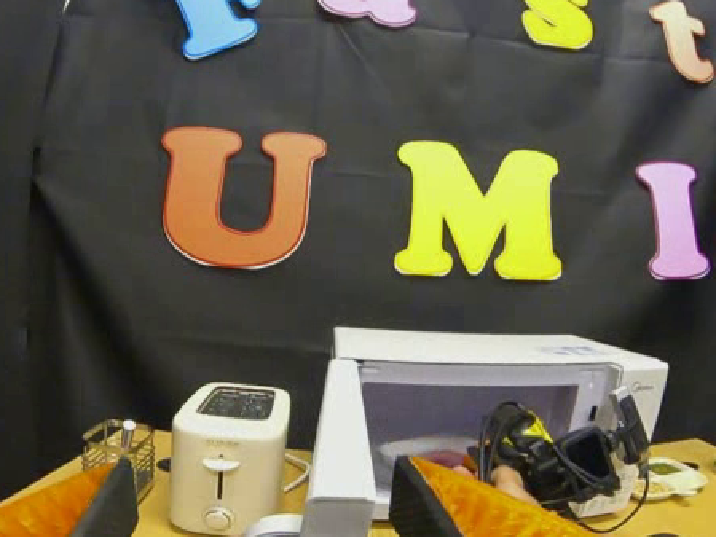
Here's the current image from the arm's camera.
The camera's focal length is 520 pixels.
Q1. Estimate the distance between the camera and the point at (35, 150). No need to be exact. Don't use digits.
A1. Eight hundred nineteen millimetres.

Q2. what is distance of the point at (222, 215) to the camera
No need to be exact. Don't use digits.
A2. Eight hundred eighty-eight millimetres.

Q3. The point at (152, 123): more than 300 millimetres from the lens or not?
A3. Yes.

